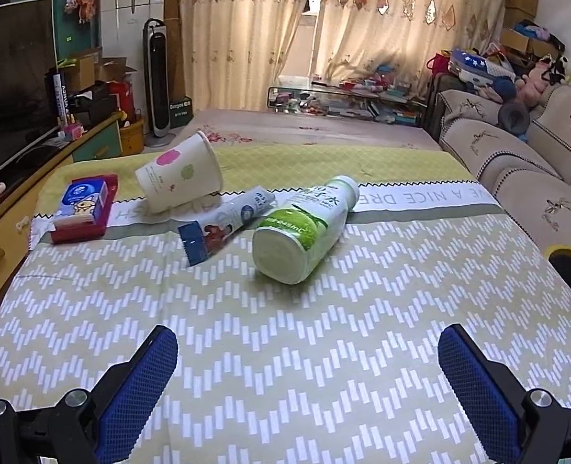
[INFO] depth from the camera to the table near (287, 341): 228 mm.
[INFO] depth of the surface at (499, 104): 1763 mm.
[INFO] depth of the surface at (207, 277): 275 mm.
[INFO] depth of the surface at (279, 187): 393 mm.
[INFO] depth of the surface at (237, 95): 2619 mm.
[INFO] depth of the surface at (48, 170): 1255 mm.
